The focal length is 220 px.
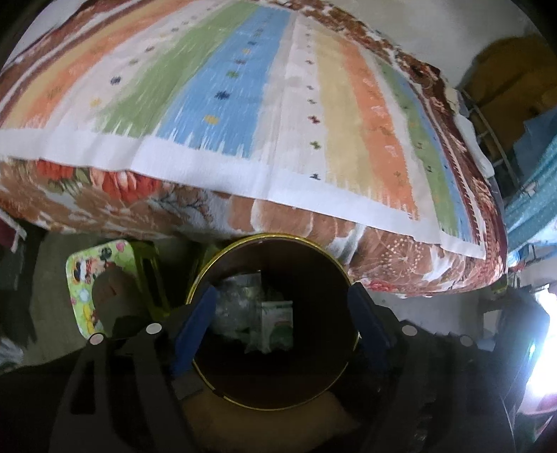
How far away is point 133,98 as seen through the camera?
0.213 metres

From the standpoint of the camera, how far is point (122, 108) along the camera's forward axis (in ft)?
0.665

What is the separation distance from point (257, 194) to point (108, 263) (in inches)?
16.80

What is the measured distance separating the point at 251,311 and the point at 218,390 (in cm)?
20.3

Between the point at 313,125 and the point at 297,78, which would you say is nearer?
the point at 313,125

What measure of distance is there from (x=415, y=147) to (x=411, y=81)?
2.214 ft

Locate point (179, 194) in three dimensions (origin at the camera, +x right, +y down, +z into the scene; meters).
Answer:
(-0.111, -0.037, 0.224)

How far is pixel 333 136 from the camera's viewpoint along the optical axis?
31.6 cm

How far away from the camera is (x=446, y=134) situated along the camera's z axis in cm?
67.4

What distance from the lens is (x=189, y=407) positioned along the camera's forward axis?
20.2 cm

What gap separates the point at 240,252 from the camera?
0.300 metres

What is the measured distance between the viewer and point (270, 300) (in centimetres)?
45.7

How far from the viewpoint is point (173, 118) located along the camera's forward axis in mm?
226

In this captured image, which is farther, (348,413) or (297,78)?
(297,78)

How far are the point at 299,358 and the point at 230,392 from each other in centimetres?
17.1

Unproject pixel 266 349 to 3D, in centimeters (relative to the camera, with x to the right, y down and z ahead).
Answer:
(-2.4, 23.0, 36.3)

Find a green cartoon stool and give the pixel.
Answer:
(91, 280)

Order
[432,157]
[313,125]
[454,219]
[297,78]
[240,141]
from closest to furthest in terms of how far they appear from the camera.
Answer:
[240,141], [313,125], [297,78], [454,219], [432,157]

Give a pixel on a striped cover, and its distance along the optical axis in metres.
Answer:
(264, 103), 0.286 metres

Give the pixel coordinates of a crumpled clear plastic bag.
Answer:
(236, 298)
